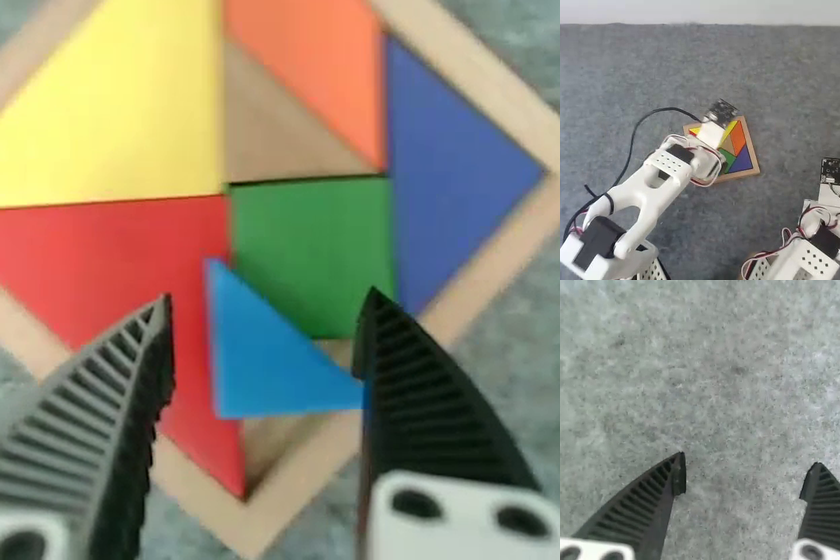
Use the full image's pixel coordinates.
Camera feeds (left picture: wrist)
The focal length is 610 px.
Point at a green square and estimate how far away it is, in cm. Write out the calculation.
Location: (310, 244)
Edges: (232, 262), (393, 254)
Span in pixels = √((393 - 232)² + (262 - 254)²) = 161 px
True span ≈ 3.5 cm
Distance = focal length × true span / span in pixels = 610 × 3.5 / 161 = 13.3 cm
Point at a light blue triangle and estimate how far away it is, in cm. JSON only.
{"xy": [269, 360], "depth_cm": 12.9}
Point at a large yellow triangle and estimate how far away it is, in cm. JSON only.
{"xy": [109, 102], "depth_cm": 13.0}
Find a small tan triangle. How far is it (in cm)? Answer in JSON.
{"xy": [269, 130], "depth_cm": 13.1}
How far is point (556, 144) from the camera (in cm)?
12.7
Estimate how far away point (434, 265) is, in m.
0.131
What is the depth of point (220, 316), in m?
0.129
